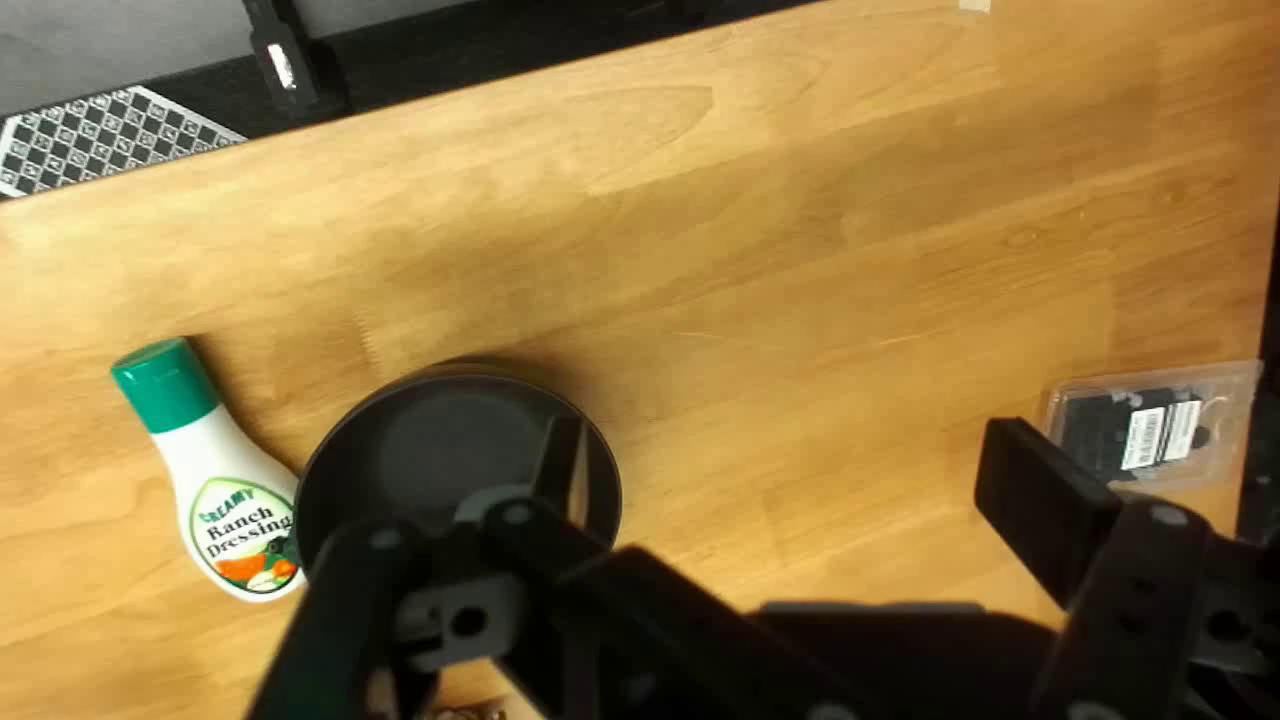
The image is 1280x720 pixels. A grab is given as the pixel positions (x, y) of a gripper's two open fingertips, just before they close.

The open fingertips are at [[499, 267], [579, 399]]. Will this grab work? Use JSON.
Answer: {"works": false, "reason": "slips"}

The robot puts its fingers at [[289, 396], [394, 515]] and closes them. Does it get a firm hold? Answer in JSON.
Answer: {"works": true}

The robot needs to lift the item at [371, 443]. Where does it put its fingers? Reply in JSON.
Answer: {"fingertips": [[364, 357], [426, 446]]}

